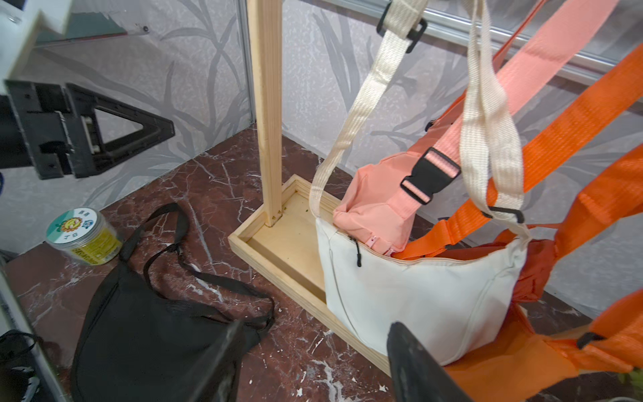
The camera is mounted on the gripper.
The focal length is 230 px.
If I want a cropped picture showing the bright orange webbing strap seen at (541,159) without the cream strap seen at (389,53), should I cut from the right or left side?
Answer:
left
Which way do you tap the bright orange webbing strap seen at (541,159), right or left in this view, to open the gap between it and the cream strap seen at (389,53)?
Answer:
right
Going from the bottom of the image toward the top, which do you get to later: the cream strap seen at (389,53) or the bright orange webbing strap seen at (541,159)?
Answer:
the cream strap
